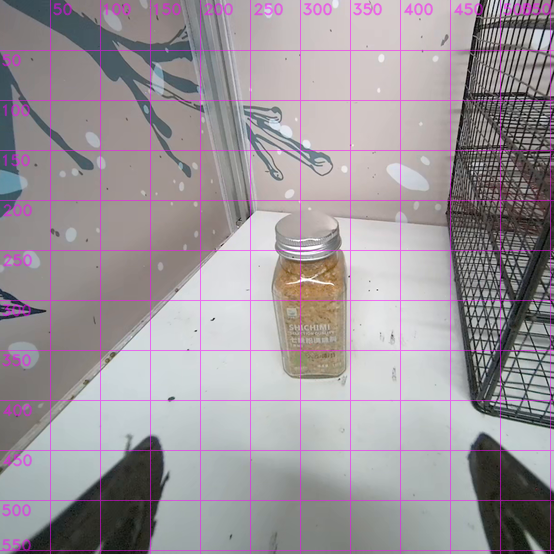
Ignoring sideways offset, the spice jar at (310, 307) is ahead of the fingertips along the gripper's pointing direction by 11.3 cm.
